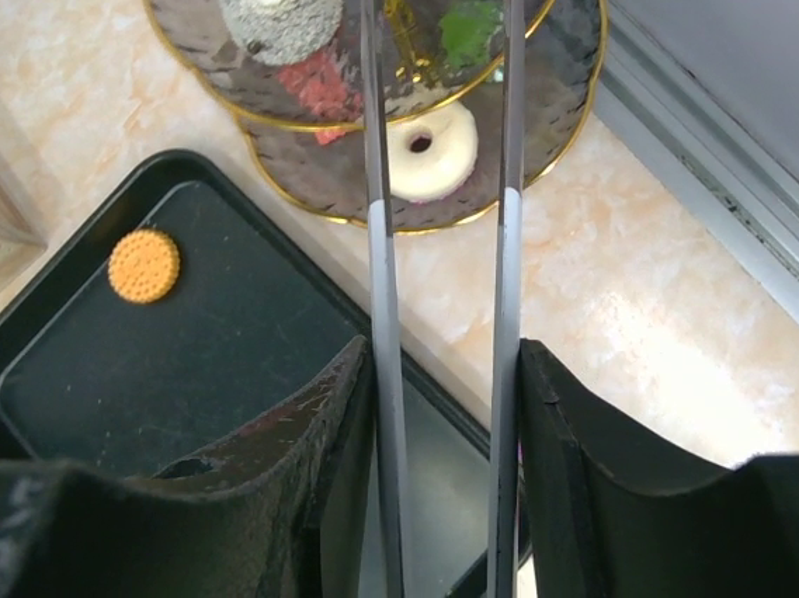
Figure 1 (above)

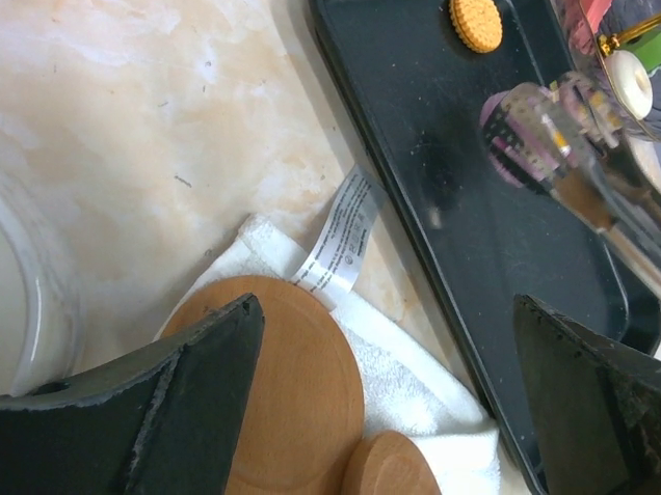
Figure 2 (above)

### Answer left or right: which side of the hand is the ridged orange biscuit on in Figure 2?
right

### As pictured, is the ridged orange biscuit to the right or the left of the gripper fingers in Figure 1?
left

